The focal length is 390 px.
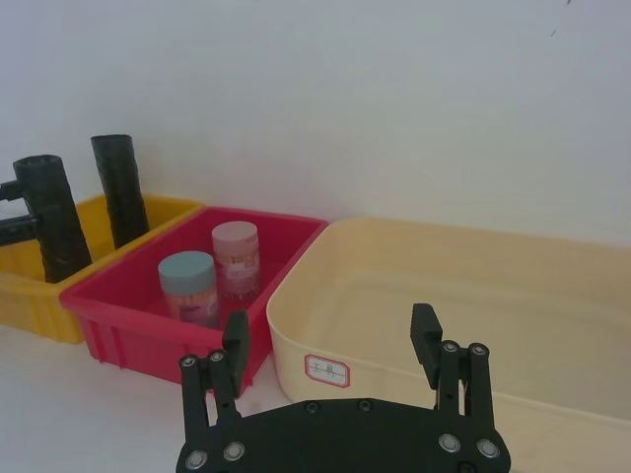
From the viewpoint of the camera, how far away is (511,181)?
0.41m

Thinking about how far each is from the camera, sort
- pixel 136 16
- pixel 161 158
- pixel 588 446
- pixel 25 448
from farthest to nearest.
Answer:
1. pixel 161 158
2. pixel 136 16
3. pixel 25 448
4. pixel 588 446

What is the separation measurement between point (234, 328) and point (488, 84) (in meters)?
0.35

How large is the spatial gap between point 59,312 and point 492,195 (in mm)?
448

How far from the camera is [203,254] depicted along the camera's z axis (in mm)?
365

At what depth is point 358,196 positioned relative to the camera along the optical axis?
0.47m

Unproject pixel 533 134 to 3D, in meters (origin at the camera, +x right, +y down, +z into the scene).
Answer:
(0.216, -0.102, 0.383)

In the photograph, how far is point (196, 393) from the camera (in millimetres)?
136

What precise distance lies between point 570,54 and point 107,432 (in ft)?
1.65

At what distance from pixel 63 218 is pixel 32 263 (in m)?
0.14

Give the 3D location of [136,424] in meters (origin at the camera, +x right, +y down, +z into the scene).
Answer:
(-0.141, 0.147, 0.300)

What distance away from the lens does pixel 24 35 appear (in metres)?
0.53

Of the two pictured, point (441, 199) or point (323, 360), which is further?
point (441, 199)

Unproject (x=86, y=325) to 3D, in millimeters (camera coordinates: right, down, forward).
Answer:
(-200, 77, 332)

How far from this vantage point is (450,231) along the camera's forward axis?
0.44m

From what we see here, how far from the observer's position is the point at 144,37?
0.47 m

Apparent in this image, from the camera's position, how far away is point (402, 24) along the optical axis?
380 mm

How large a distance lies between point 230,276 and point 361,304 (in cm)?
14.7

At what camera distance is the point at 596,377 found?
0.34 meters

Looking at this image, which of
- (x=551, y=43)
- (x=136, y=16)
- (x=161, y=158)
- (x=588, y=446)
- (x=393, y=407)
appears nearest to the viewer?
(x=393, y=407)

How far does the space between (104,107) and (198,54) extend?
177 millimetres

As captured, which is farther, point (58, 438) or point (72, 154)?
point (72, 154)
